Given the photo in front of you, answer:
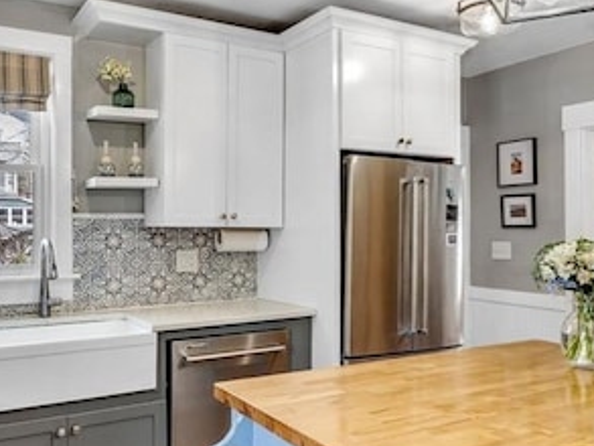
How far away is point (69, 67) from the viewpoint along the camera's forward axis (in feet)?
10.9

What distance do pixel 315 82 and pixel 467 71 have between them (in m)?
1.79

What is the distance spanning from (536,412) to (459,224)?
201 centimetres

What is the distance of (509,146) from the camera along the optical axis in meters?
4.46

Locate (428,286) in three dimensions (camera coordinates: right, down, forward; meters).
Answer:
(0.70, 0.34, 3.38)

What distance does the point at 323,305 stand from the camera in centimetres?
325

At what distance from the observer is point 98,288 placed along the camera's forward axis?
134 inches

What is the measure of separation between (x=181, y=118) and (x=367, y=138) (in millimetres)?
976

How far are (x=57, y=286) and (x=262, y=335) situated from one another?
106 cm

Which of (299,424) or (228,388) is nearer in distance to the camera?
(299,424)

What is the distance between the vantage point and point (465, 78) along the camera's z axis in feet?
15.9

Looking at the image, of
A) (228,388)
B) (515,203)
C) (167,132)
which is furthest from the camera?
(515,203)

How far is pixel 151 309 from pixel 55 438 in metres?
0.94

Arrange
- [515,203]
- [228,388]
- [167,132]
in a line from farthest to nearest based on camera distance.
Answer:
[515,203] > [167,132] > [228,388]

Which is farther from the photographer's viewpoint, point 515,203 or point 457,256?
point 515,203

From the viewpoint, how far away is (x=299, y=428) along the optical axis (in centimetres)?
141

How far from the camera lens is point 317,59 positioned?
11.0 ft

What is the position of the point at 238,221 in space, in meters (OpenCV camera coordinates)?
(-0.32, -0.01, 3.51)

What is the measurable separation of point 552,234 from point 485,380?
2596mm

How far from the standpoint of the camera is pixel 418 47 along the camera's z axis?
11.6 feet

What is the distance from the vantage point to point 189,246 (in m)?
3.66

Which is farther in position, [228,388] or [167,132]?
[167,132]

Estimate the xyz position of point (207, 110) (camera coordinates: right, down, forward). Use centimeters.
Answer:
(-47, -60, 342)
